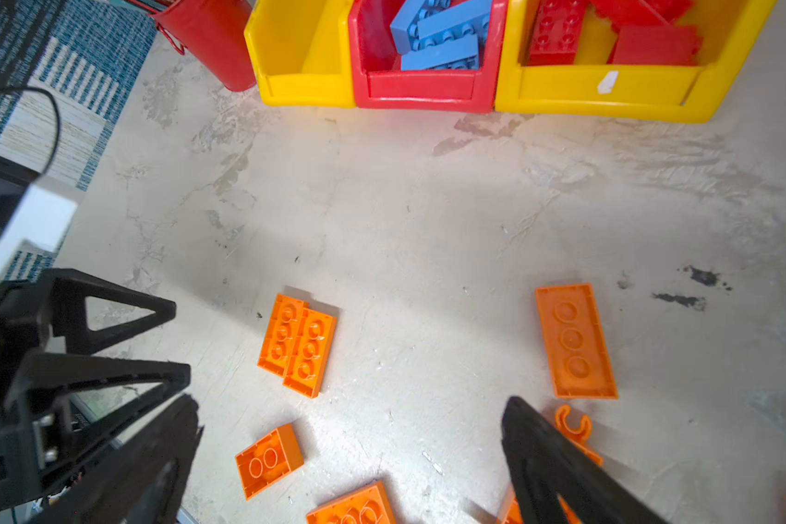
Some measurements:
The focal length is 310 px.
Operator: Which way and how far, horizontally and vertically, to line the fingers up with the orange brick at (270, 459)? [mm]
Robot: left: 63 millimetres; down: 173 millimetres
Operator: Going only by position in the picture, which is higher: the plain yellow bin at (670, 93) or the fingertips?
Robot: the plain yellow bin at (670, 93)
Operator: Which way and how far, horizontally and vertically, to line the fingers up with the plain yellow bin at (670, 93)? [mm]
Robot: right: 194 millimetres; up: 78 millimetres
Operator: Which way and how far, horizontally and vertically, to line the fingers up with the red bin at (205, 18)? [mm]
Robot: left: 150 millimetres; up: 138 millimetres
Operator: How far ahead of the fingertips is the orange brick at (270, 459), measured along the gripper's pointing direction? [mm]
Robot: ~91 millimetres
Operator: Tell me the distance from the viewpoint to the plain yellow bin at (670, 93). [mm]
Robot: ~186 millimetres
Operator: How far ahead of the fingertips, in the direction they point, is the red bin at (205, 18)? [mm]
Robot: ~339 millimetres
